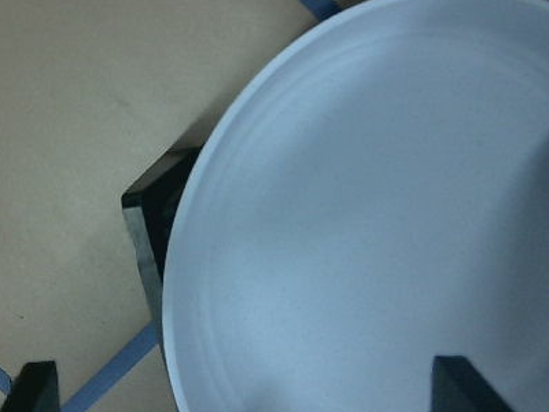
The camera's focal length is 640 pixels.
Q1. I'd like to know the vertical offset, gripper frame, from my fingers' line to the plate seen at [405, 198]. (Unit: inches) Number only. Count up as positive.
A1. 1.1

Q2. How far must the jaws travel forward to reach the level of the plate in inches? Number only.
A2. 3.6

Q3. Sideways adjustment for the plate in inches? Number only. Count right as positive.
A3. 2.7

